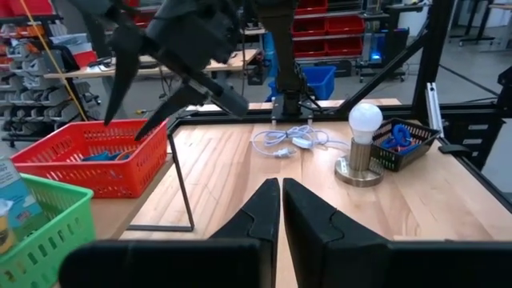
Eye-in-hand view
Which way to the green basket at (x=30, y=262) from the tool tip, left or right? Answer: left
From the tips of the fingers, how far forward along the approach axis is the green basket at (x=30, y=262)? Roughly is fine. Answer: about 5 centimeters
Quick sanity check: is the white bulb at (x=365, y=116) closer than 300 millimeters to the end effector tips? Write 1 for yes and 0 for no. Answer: 0
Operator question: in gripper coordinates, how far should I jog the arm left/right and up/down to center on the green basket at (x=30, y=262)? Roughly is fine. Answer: left 18 centimeters / down 9 centimeters
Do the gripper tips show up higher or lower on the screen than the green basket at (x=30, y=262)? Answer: higher
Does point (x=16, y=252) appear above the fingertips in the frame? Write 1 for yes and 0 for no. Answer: 0
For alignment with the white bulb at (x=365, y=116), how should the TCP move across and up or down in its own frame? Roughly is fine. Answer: right 18 centimeters / down 5 centimeters
